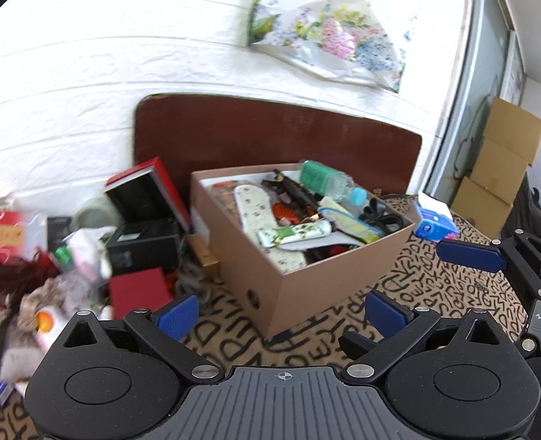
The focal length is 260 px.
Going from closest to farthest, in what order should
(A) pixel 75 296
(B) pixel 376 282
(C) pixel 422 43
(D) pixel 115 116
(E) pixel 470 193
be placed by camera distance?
(A) pixel 75 296
(D) pixel 115 116
(B) pixel 376 282
(C) pixel 422 43
(E) pixel 470 193

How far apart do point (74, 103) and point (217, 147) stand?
26.9 centimetres

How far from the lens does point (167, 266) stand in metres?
0.32

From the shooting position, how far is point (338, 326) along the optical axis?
0.35 metres

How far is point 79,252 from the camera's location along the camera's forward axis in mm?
292

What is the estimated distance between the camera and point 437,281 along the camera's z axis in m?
0.47

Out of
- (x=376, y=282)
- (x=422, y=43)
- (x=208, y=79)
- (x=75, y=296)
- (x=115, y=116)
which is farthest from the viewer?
(x=422, y=43)

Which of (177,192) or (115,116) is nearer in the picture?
(115,116)

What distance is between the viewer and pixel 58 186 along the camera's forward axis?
33.4cm

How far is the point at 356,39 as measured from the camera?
0.44 meters

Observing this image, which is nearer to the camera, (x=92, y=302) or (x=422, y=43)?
(x=92, y=302)

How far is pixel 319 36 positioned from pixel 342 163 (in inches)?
12.57

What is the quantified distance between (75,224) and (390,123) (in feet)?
2.70

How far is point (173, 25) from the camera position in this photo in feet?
1.01

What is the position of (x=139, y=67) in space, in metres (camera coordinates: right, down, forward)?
(-0.206, -0.239, 0.322)

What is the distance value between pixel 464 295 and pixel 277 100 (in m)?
0.57

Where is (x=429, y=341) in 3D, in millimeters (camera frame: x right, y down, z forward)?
(57, 43, 74)

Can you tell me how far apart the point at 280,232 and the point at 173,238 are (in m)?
0.14

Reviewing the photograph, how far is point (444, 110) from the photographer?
0.84 metres

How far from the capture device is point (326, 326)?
13.69 inches

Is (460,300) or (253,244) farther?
(460,300)

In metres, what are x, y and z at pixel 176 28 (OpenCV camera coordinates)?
(-0.150, -0.301, 0.315)

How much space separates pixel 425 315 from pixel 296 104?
1.606 feet
